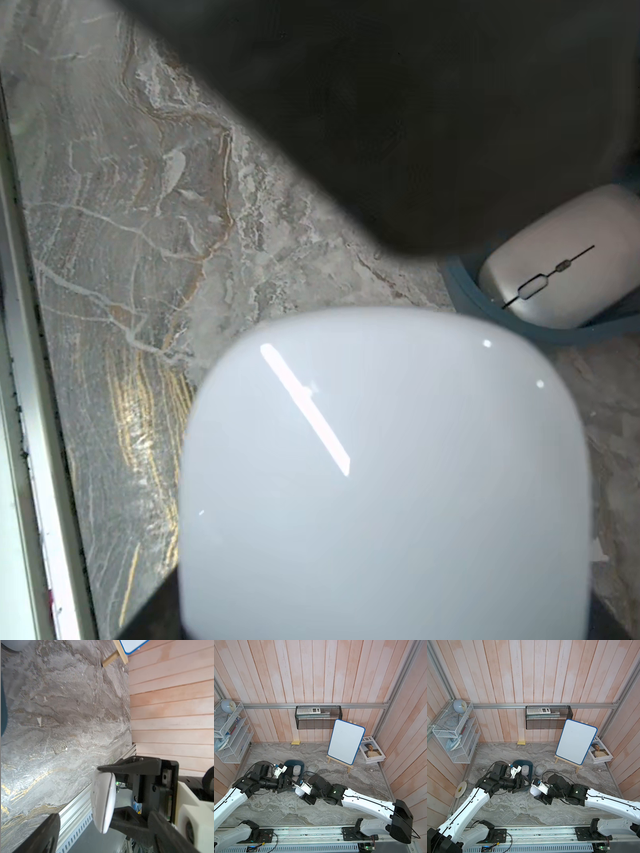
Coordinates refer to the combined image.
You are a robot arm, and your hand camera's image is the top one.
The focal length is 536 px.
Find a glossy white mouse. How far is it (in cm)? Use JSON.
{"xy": [380, 486], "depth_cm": 7.1}
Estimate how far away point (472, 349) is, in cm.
7.4
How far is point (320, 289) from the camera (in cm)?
29.9
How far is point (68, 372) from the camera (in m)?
0.285
